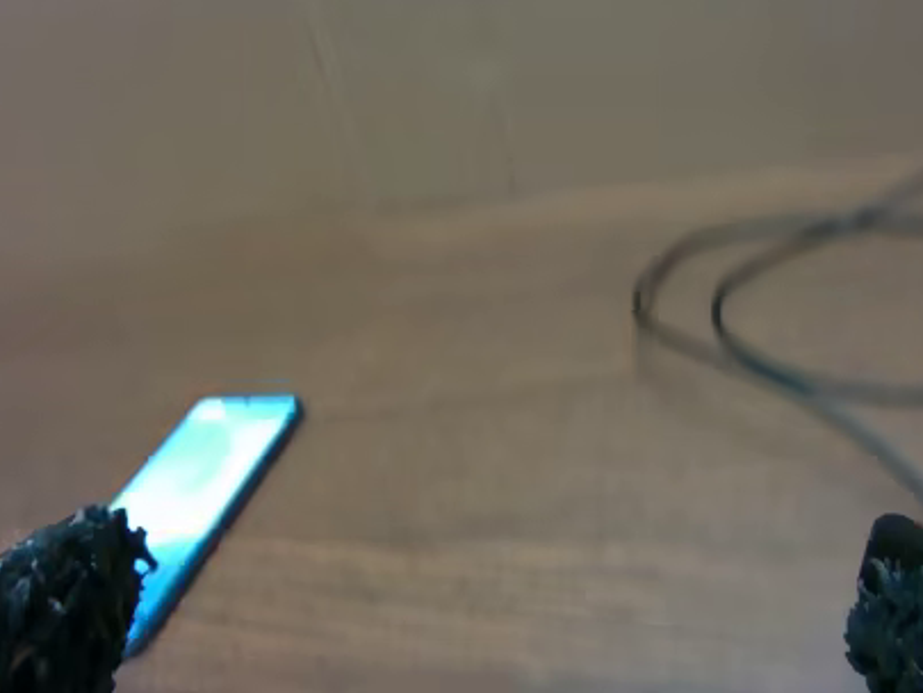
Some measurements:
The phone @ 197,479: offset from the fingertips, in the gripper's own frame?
left by 0.162 meters / down by 0.183 meters / forward by 0.232 meters
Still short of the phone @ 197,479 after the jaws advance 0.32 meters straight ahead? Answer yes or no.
no
